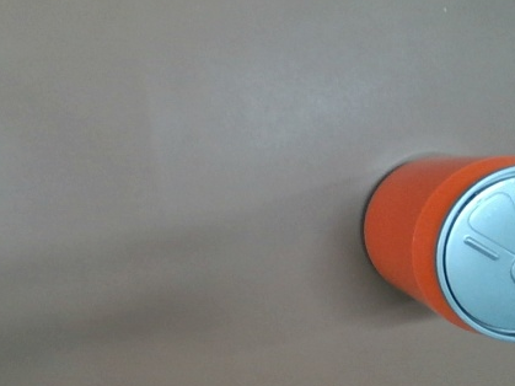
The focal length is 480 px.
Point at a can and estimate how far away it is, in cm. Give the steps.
Location: (488, 240)
Endpoints: (481, 157), (481, 332)
Apparent size = 332 - 157 = 175 px
Actual size ≈ 16.4 cm
Depth = focal length · actual size / apparent size = 480 · 16.4 / 175 = 45.0 cm
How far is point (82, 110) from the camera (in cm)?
61.4
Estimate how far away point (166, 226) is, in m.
0.63
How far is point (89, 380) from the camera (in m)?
0.67
